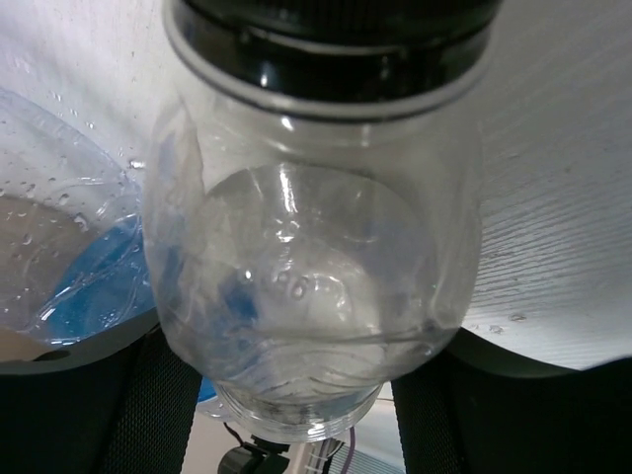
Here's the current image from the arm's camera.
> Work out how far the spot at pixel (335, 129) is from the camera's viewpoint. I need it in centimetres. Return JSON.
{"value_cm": 8.0}
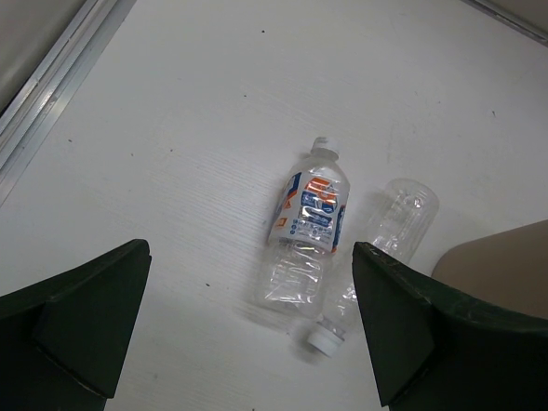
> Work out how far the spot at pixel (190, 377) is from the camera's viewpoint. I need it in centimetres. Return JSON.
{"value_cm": 35.9}
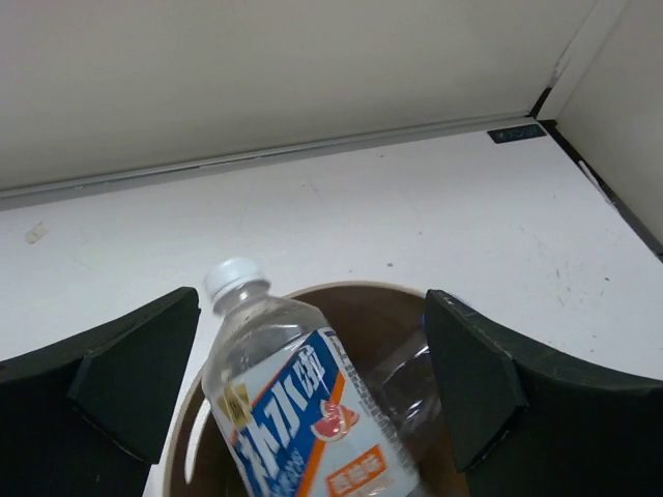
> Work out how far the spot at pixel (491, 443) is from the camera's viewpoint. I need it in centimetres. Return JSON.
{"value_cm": 8.9}
